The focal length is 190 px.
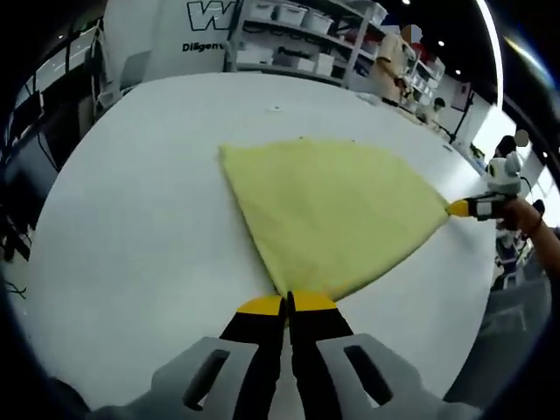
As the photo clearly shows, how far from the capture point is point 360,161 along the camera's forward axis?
0.270m

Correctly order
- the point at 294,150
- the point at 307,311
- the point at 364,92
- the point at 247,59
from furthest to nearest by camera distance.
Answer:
the point at 247,59, the point at 364,92, the point at 294,150, the point at 307,311

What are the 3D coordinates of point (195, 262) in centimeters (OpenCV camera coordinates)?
(-7.0, 4.1, 13.1)

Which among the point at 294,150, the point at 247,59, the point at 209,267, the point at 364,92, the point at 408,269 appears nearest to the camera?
the point at 209,267

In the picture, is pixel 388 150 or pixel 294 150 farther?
pixel 388 150

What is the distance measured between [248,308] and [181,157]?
20.5 cm

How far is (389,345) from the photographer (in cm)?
10.8

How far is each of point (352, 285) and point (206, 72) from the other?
8.461ft

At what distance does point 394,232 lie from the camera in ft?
0.592

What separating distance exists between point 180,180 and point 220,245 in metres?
0.096

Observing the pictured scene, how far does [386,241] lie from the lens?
169 mm

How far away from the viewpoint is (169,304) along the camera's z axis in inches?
4.09

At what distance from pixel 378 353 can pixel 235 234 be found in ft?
0.450

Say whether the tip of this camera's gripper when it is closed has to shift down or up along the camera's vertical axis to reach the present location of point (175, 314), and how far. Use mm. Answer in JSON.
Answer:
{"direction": "down", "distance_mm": 24}

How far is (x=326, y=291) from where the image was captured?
12.5 centimetres

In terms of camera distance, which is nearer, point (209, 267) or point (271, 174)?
point (209, 267)

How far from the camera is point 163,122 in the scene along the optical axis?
10.50 inches

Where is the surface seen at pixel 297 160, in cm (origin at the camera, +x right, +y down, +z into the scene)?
(1.7, -6.4, 23.6)

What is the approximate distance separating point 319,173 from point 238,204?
0.106 metres

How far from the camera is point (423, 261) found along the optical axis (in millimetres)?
175

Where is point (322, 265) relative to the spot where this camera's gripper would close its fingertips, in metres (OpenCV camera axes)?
(0.033, -0.007, 0.015)

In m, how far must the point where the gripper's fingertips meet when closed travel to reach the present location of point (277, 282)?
0.005

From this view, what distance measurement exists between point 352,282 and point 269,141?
0.742 feet

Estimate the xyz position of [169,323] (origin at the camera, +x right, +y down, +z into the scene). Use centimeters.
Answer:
(-8.1, 8.0, 9.5)

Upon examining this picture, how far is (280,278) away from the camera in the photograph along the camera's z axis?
0.422 feet

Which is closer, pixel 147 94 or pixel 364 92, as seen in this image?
pixel 147 94

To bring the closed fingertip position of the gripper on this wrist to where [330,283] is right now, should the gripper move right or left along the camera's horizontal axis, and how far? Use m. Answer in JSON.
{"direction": "right", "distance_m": 0.038}
